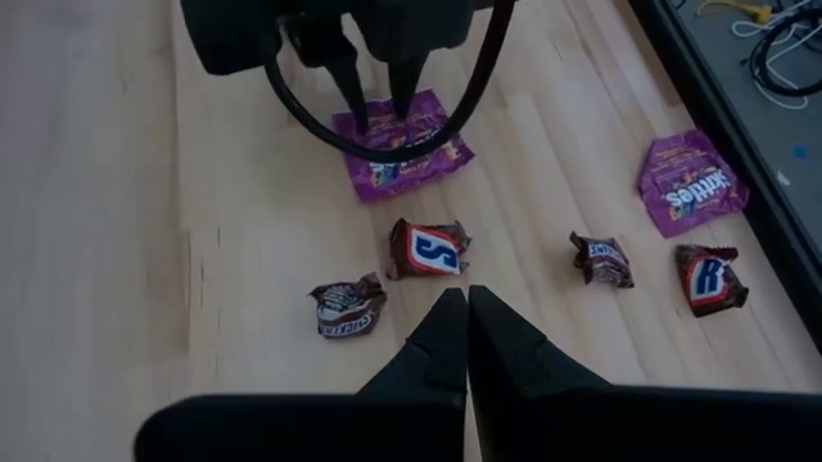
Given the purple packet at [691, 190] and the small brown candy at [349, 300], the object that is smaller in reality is the small brown candy.
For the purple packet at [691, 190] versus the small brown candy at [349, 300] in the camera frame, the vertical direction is up.
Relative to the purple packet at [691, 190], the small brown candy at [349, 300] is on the left in the image.
